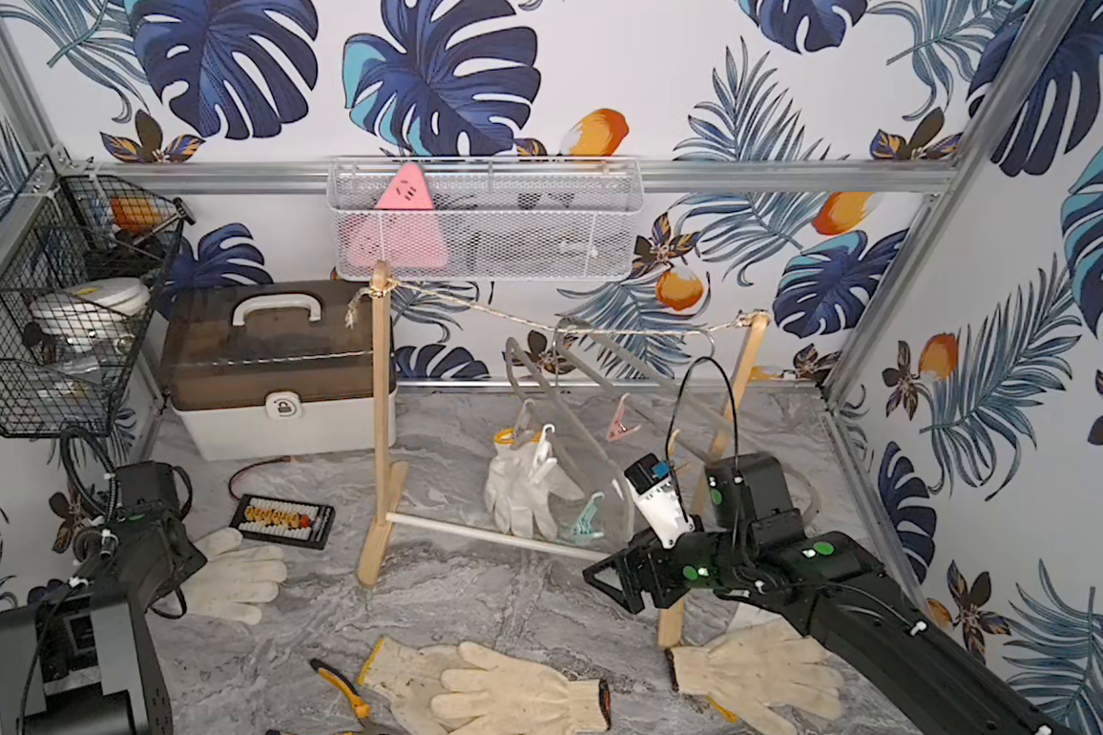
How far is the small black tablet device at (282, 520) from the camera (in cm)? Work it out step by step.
Physical size ~ 14.6 cm
Edges: (233, 512), (331, 527)
Apparent size = sqrt((331 - 233)**2 + (527 - 512)**2) = 99 px
Focal length ~ 710 px
Depth = focal length * physical size / apparent size = 710 * 14.6 / 99 = 104.7 cm
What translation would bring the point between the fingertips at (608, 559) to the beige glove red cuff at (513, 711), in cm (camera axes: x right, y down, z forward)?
-10.4, 19.4, 5.9
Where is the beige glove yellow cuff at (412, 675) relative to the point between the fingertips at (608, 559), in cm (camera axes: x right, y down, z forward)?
-23.0, 15.9, 9.1
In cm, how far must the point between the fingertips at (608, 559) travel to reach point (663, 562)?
10.6
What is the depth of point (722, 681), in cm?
89.3
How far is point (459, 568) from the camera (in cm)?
101.3
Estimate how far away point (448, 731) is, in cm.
86.1
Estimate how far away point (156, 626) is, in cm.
95.9
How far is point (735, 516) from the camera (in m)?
0.650
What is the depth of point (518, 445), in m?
0.891
